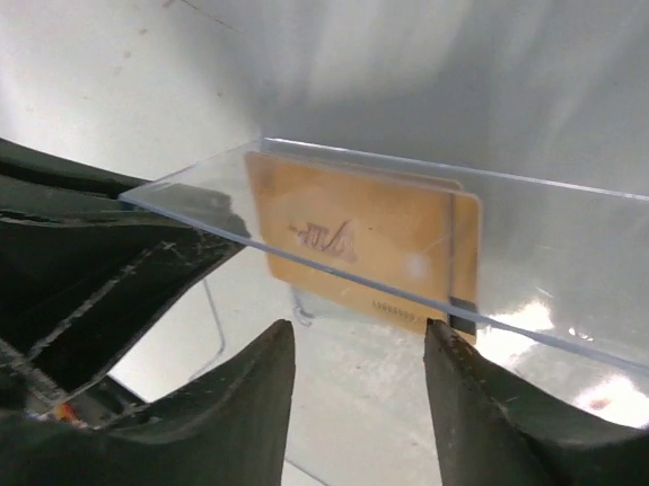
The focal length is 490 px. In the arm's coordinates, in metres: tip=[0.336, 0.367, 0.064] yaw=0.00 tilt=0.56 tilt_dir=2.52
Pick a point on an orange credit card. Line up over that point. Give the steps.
Orange credit card: at (382, 224)
Going straight down, the gripper lands at: (400, 277)
Gap right in the picture ~ -0.007 m
Gap up in the picture ~ 0.020 m
Picture right, in the arm's axes = (cos(yaw), sin(yaw)) = (cos(0.00), sin(0.00)) = (1.000, 0.000)
Picture up, in the arm's axes = (-sin(yaw), cos(yaw)) = (0.000, 1.000)
Move = gap right * picture right + gap up * picture up = -0.007 * (1.000, 0.000) + 0.020 * (0.000, 1.000) = (-0.007, 0.020) m
Target = tip + move = (0.336, 0.367) + (-0.007, 0.020) = (0.329, 0.387) m
Distance to move = sqrt((-0.007)**2 + 0.020**2) = 0.021 m
Lined up already (within 0.02 m)? 0.021 >= 0.02, so no
